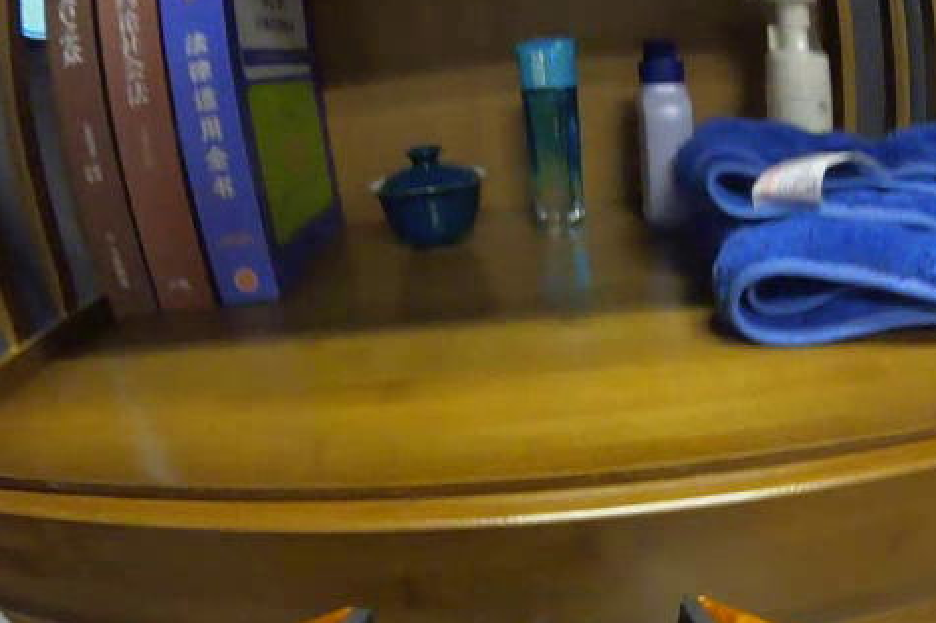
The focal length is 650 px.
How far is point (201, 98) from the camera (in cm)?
28.9
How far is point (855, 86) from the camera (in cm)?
39.6
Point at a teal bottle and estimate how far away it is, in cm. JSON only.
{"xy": [546, 133], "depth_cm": 37.3}
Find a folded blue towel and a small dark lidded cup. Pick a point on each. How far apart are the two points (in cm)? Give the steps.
Folded blue towel: pixel (893, 235), depth ~ 20.3 cm
Small dark lidded cup: pixel (427, 197), depth ~ 36.7 cm
Gap across the image ~ 19.6 cm
Depth gap = 36.7 - 20.3 = 16.4 cm
Distance = sqrt(gap across the image**2 + depth gap**2) = sqrt(19.6**2 + 16.4**2) = 25.6 cm
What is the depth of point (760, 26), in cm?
41.1
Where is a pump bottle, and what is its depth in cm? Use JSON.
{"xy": [796, 62], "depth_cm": 34.9}
